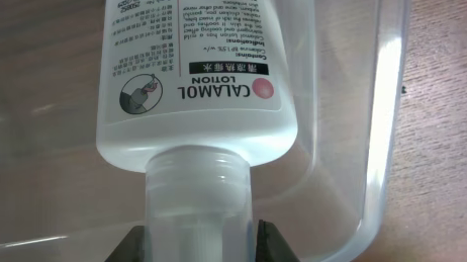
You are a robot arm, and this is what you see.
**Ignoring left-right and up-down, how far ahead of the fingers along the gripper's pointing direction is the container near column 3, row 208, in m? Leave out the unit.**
0.100

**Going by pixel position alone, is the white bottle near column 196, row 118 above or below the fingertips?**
above

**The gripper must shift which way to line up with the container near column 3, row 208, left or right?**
left

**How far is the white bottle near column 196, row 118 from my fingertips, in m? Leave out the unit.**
0.039

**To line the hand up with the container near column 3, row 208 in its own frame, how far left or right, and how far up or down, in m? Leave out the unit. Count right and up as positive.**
-0.123, -0.070

